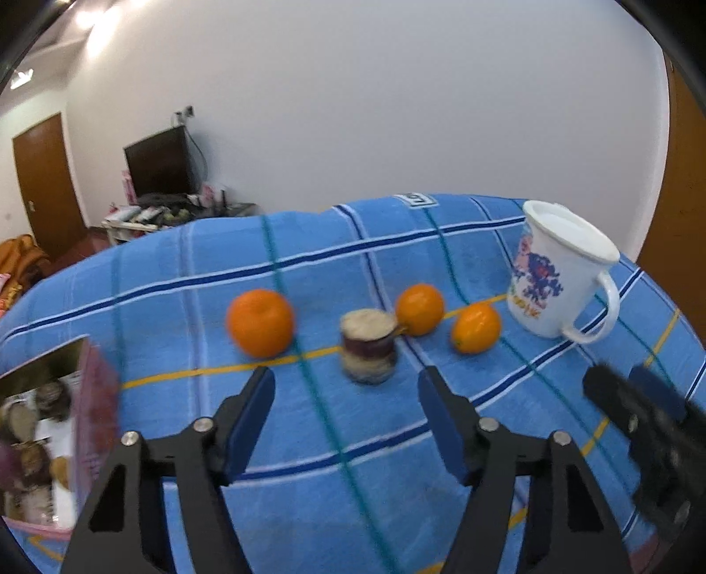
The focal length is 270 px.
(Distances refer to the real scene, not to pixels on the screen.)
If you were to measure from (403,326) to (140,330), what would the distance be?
0.722 ft

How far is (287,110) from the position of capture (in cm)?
99.6

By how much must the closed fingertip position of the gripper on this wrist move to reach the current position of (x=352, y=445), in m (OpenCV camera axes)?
(0.004, 0.046, 0.007)

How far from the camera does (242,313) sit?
6.77 inches

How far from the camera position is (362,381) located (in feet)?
0.557

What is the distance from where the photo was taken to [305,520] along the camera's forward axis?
0.336 feet

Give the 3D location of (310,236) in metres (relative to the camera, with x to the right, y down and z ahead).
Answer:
(-0.030, -0.057, 0.226)

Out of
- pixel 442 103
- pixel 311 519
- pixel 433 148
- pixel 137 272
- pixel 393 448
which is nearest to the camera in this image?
pixel 311 519

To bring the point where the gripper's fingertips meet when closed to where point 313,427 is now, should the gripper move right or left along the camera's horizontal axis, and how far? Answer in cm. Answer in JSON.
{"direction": "left", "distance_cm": 1.9}

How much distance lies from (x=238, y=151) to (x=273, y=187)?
30.4cm

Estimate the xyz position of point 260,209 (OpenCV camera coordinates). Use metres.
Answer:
(-0.476, -0.517, 1.393)

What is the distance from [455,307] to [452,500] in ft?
0.532

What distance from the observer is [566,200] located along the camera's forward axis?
0.789 m

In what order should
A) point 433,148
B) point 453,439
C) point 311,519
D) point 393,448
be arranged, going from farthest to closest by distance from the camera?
point 433,148
point 393,448
point 311,519
point 453,439

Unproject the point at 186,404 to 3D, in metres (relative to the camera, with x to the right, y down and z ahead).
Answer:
(-0.108, 0.069, 0.151)

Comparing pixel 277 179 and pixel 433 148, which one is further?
pixel 277 179

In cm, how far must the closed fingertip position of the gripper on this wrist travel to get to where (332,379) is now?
4.7

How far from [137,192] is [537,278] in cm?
230.2

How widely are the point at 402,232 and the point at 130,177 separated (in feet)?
7.568

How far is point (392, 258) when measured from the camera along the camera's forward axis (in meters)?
0.231

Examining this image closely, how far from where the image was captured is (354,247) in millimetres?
225

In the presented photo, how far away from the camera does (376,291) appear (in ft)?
0.743

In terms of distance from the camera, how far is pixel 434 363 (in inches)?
7.15

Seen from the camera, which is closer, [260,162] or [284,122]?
[284,122]

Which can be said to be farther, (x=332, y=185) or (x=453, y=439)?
(x=332, y=185)

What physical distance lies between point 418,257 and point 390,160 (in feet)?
3.151

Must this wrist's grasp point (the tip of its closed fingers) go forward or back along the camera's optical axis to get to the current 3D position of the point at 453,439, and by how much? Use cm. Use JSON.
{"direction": "back", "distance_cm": 5.7}
